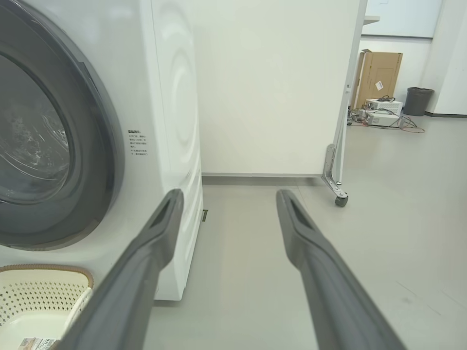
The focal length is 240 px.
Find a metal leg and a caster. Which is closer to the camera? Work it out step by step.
Metal leg: at (328, 178), depth ≈ 116.2 cm
Caster: at (340, 201), depth ≈ 103.8 cm
Comparison: 103.8 < 116.2
Closer: caster
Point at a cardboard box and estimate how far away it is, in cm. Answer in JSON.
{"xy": [379, 63], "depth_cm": 287.1}
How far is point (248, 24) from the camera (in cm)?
87.8
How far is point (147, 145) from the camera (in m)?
0.42
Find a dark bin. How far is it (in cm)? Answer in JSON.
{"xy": [418, 95], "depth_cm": 290.3}
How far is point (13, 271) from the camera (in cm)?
56.1
